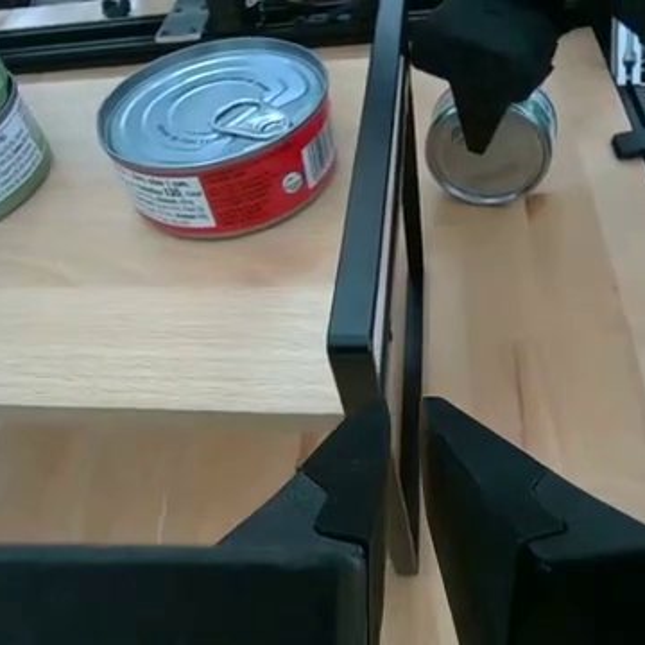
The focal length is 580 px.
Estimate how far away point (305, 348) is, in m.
0.187
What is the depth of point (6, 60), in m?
0.680
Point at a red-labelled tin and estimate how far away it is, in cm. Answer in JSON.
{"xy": [215, 133], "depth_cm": 20.9}
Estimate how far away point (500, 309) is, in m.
0.380
